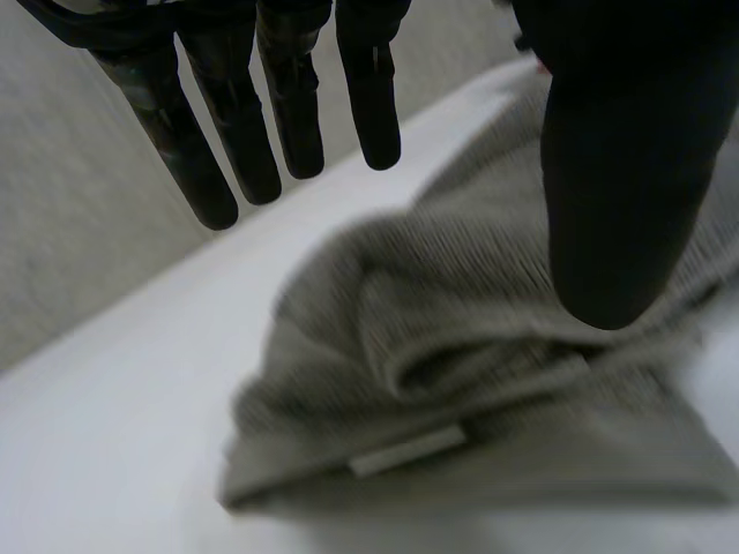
distance the spot at pixel <143, 366> and the spot at pixel <484, 76>
Measure in centimeters. Roughly is fine. Answer: 79 cm
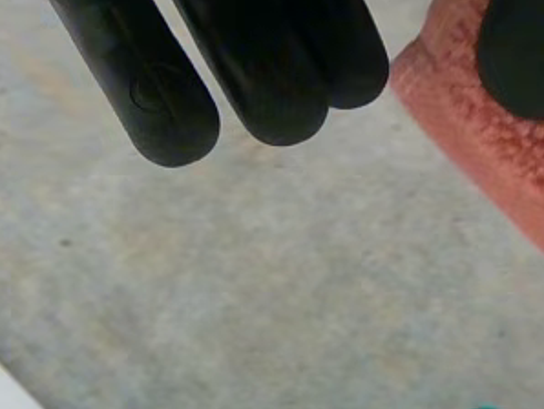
distance the spot at pixel <371, 205> and the spot at pixel <236, 216>
Measure in centimeters. Roughly is fine. Answer: 13 cm
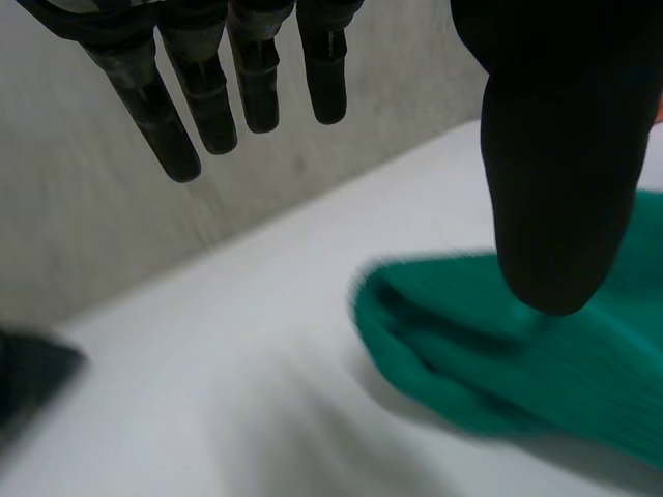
distance the spot at pixel <232, 272> and the spot at pixel <432, 126>
Measure in centimeters. Roughly is fine. Answer: 57 cm
